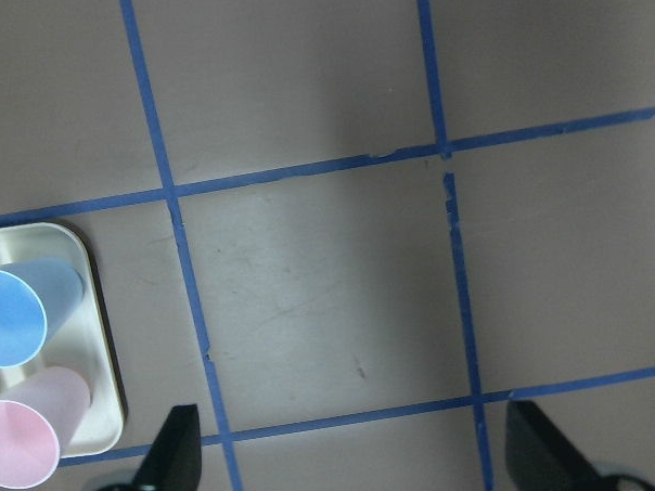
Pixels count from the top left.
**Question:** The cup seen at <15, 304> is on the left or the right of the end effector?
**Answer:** Left

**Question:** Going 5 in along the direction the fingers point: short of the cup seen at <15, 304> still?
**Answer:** Yes

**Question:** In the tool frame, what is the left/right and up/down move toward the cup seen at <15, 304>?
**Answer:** Left 9.5 in and down 0.9 in

